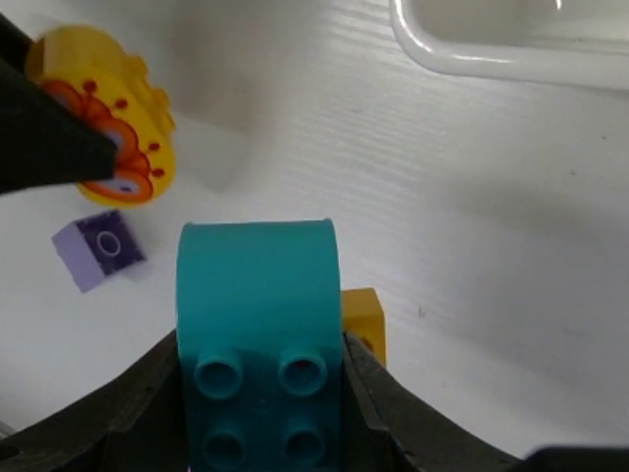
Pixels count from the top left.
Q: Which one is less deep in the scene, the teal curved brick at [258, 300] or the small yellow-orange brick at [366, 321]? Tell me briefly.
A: The teal curved brick sits closer.
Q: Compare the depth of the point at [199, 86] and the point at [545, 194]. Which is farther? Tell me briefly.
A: The more distant is the point at [199, 86].
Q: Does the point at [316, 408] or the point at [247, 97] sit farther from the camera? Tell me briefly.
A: It's the point at [247, 97].
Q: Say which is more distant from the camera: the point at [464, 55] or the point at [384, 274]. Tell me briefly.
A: That would be the point at [384, 274].
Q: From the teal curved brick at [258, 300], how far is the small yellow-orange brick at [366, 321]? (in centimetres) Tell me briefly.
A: Straight line: 4.8 cm.
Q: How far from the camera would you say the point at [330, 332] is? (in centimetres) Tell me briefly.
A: Estimated at 11.6 cm.
